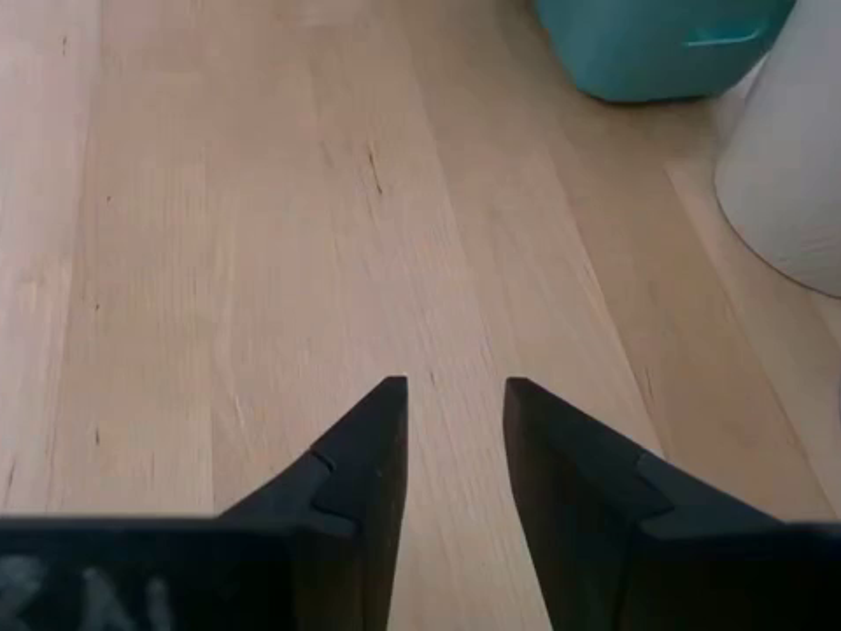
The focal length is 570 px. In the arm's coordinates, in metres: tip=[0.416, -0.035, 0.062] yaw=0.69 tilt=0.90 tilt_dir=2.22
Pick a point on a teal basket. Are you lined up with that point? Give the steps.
Teal basket: pixel (643, 49)
Going straight down, the gripper lands at: (429, 500)
Error right in the image: about 0.088 m
Error up in the image: about 0.173 m
Image right, in the arm's axes = (cos(yaw), sin(yaw)) = (cos(0.69), sin(0.69)) = (0.771, 0.637)
Image up, in the arm's axes = (-sin(yaw), cos(yaw)) = (-0.637, 0.771)
Move = error right * image right + error up * image up = 0.088 * (0.771, 0.637) + 0.173 * (-0.637, 0.771) = (-0.042, 0.189) m
Goal = tip + move = (0.416, -0.035) + (-0.042, 0.189) = (0.374, 0.154) m
Length of the move = sqrt((-0.042)^2 + 0.189^2) = 0.194 m
Lined up (within 0.02 m)? 0.194 >= 0.02, so no
